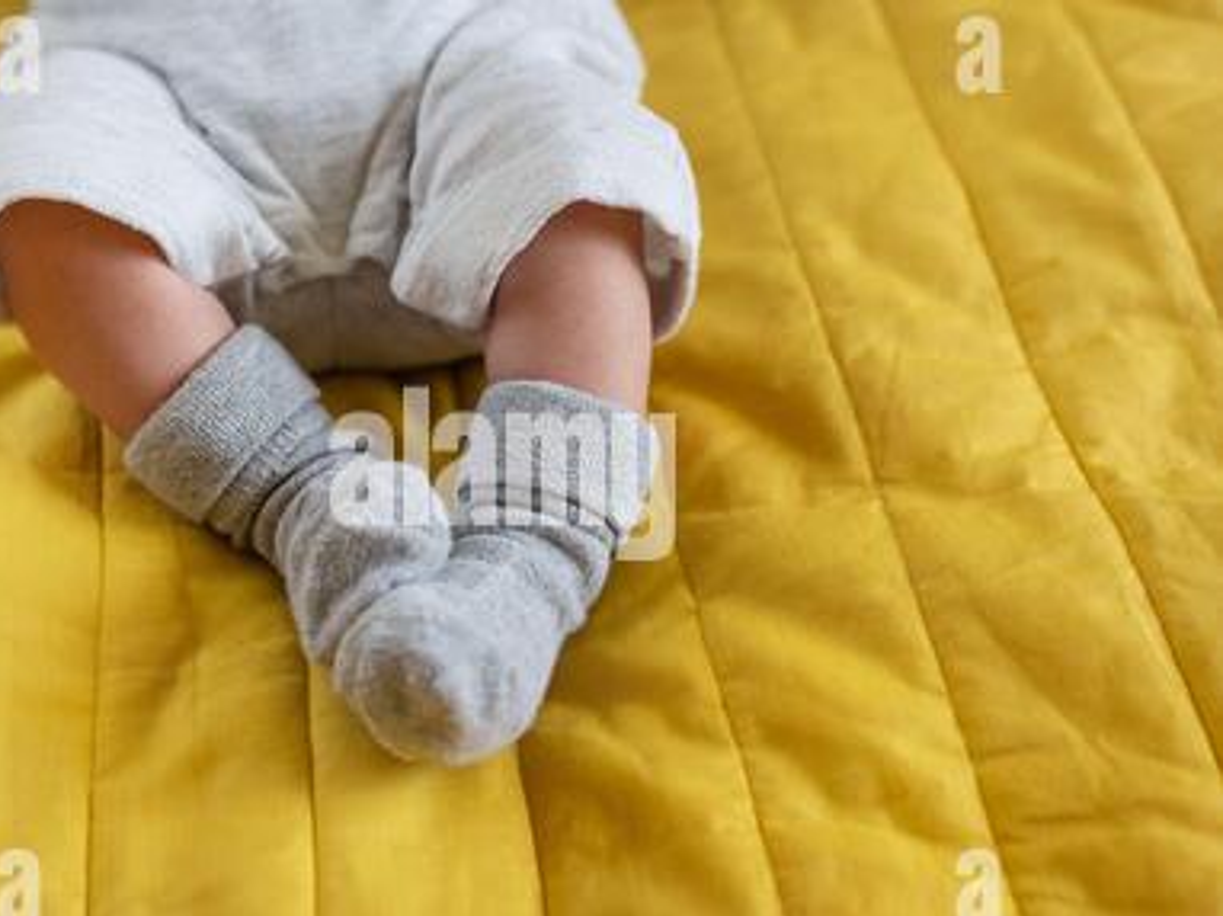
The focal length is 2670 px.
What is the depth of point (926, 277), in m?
0.81
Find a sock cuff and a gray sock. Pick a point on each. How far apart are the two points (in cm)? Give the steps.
Sock cuff: pixel (225, 421), depth ≈ 71.4 cm
Gray sock: pixel (501, 574), depth ≈ 68.0 cm
Difference in the image plane ≈ 8.4 cm
Depth difference = 71.4 - 68.0 = 3.4 cm
Total distance = √(difference in the image plane² + depth difference²) = √(8.4² + 3.4²) = 9.1 cm
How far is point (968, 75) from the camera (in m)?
0.88
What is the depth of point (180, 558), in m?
0.73
